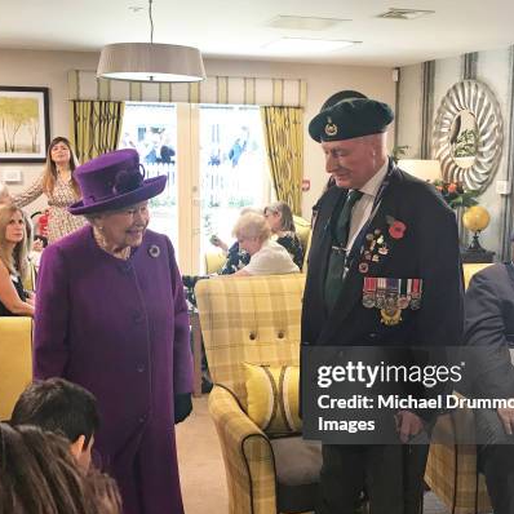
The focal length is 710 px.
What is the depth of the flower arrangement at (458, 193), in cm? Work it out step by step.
Endpoints: (434, 182), (476, 204)
Physical span ≈ 38.2 cm
Apparent span = √((476 − 434)² + (204 − 182)²) = 47 px
Depth = focal length × physical span / apparent span = 710 × 38.2 / 47 = 577.1 cm
